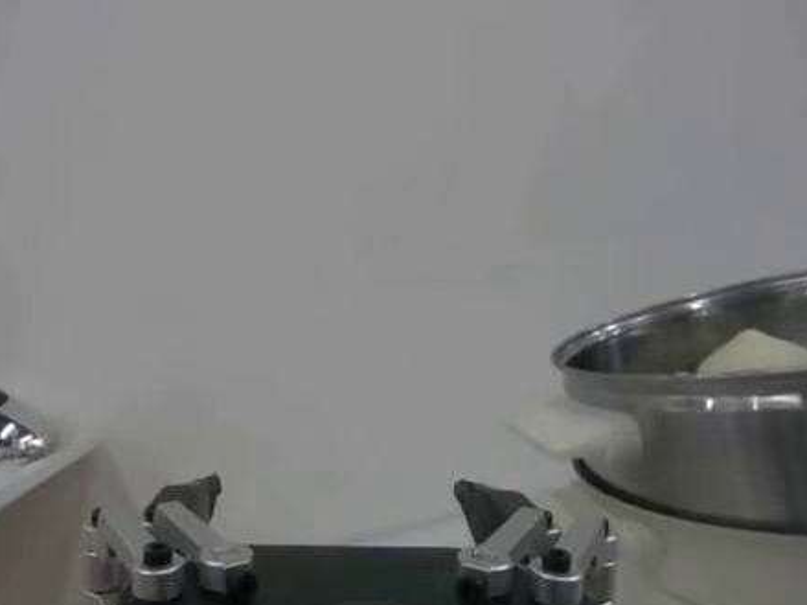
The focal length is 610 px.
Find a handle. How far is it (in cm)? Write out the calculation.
Pixel: (568, 429)
Edge pixels: (510, 428), (636, 428)
Size in the image = 636 - 510 = 126 px
True size ~ 7.2 cm
Depth = focal length * true size / size in the image = 610 * 7.2 / 126 = 34.9 cm
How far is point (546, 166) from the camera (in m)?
0.660
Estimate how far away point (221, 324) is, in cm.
70.8
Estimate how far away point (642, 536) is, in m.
0.316
